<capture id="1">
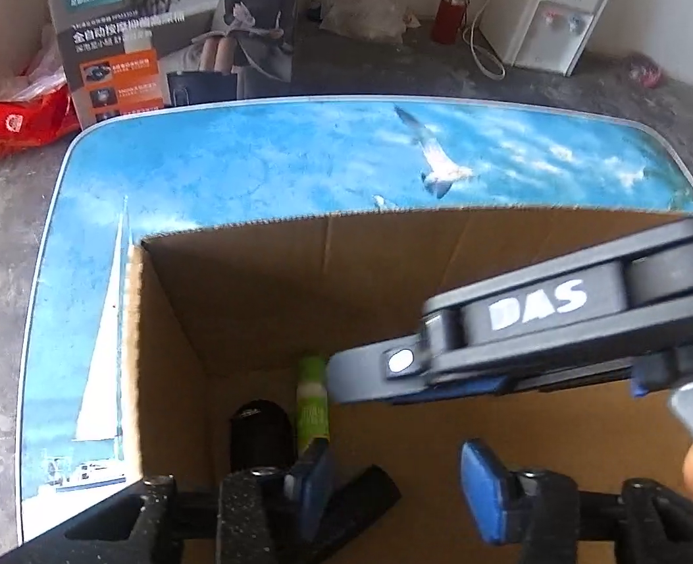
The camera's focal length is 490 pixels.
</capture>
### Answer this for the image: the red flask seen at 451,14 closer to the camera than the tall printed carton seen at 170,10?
no

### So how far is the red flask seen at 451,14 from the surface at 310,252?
145.5 centimetres

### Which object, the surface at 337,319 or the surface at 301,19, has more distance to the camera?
the surface at 301,19

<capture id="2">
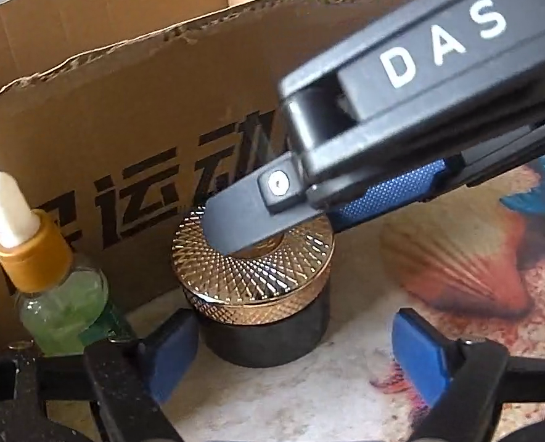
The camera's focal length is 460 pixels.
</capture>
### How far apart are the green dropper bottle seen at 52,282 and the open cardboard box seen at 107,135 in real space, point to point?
5.1 centimetres

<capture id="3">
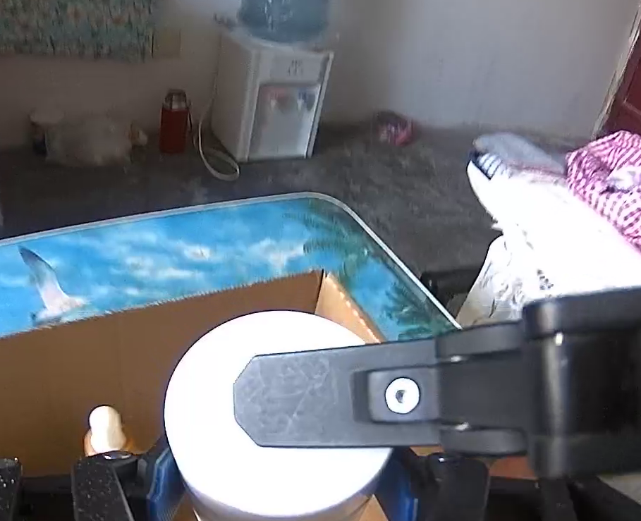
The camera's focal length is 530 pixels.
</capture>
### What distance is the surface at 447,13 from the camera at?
180.8 centimetres

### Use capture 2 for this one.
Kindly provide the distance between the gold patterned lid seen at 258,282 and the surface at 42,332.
7.4 centimetres

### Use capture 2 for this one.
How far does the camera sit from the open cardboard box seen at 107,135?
14.4 centimetres

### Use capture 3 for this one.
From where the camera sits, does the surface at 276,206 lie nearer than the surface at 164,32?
yes

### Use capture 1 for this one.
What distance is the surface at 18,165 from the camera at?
97.1 centimetres

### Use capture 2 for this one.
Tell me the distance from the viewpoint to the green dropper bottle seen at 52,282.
12.7 centimetres

